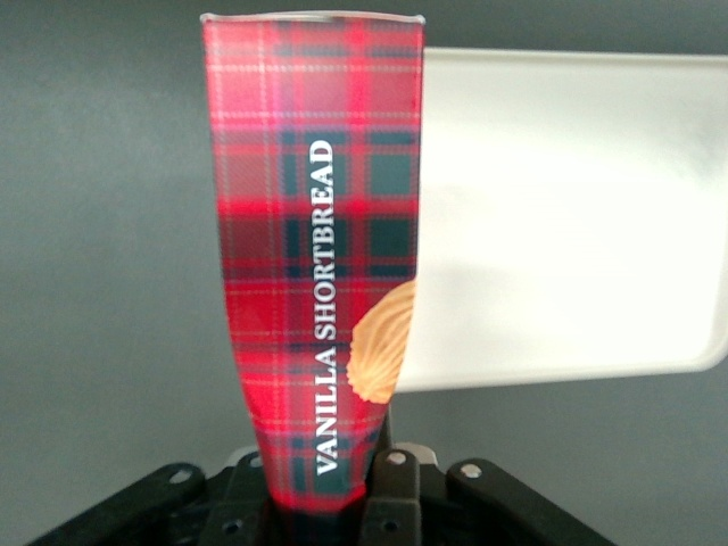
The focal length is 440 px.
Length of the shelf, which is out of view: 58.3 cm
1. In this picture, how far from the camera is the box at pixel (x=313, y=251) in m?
0.090
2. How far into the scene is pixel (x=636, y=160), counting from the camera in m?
0.369
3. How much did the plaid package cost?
The photo doesn't show a price, so I can't tell what it cost.
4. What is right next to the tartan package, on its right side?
A white rectangular object with rounded corners is just to the right of the package.
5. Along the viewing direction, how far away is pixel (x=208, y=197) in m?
0.335
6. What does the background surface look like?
It is a plain, dark grey surface.
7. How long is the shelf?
58.3 cm
